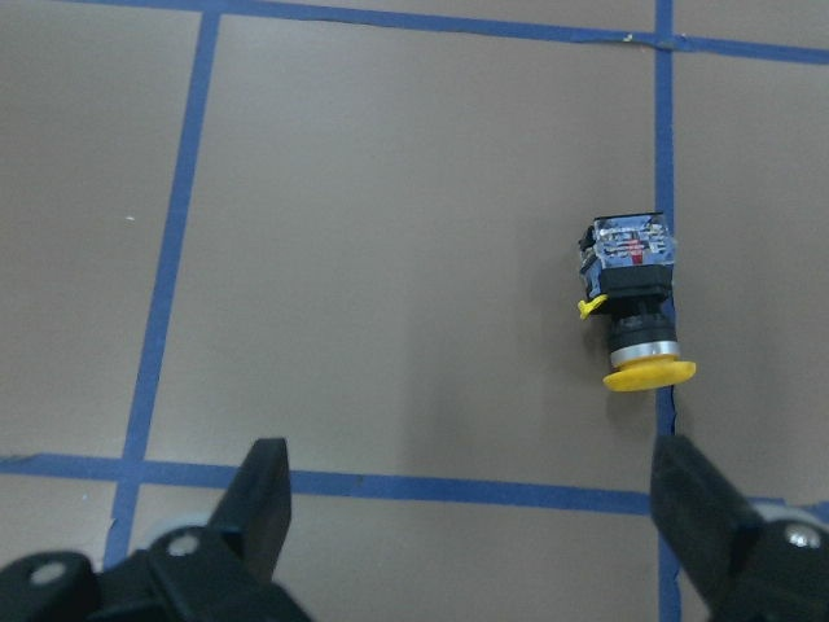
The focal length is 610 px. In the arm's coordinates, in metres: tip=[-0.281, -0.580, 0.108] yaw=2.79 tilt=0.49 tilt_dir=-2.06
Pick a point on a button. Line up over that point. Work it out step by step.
Button: at (630, 305)
Where the gripper would land: (439, 467)
Error right in the picture ≈ 0.083 m
Error up in the picture ≈ 0.068 m
Picture right, in the arm's axes = (cos(yaw), sin(yaw)) = (cos(2.79), sin(2.79)) = (-0.939, 0.344)
Picture up, in the arm's axes = (-sin(yaw), cos(yaw)) = (-0.344, -0.939)
Move = error right × picture right + error up × picture up = 0.083 × (-0.939, 0.344) + 0.068 × (-0.344, -0.939) = (-0.101, -0.035) m
Target = tip + move = (-0.281, -0.580) + (-0.101, -0.035) = (-0.382, -0.615) m
Distance to move = √((-0.101)² + (-0.035)²) = 0.107 m
Lined up already (within 0.02 m)? 0.107 ≥ 0.02, so no
